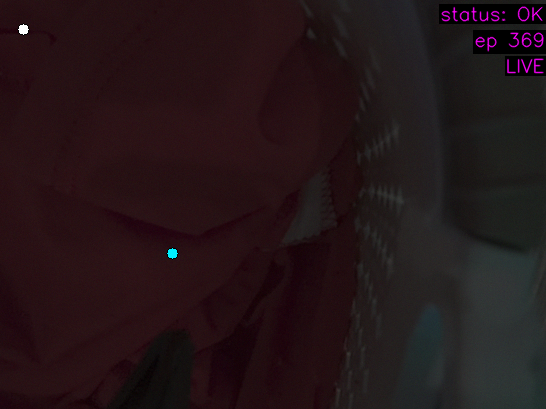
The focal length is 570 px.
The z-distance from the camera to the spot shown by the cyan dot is 15.3 cm.
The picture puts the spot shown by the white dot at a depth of 15.8 cm.
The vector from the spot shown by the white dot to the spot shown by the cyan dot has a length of 7.2 cm.
